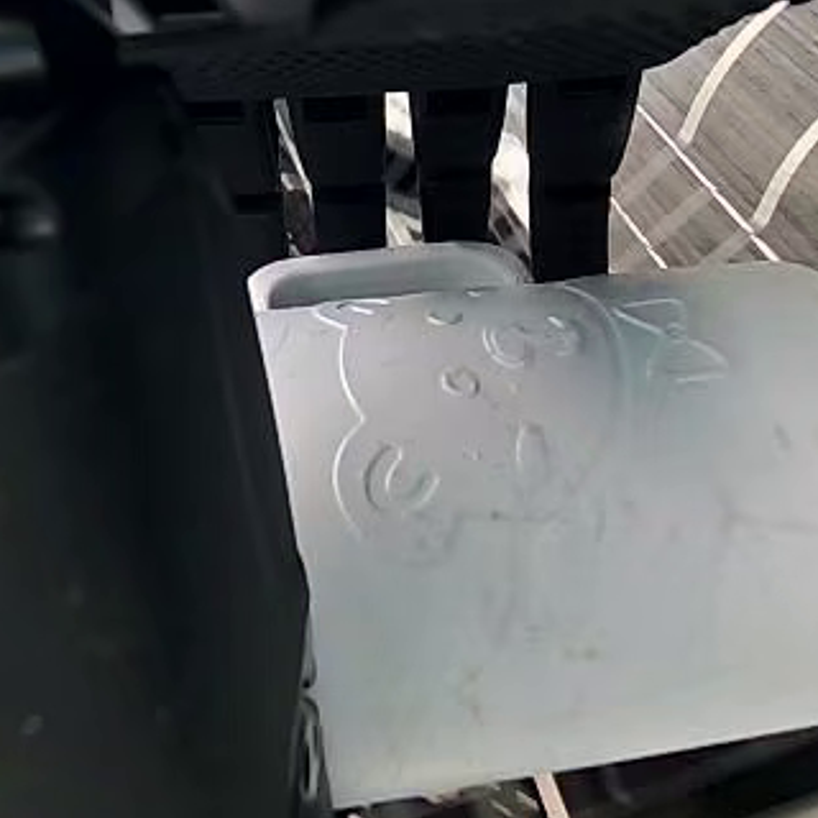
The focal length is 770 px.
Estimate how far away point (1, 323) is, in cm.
4.5
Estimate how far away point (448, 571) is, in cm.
8.5
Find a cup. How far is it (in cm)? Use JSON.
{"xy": [619, 527], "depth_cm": 8.9}
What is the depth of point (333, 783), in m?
0.081
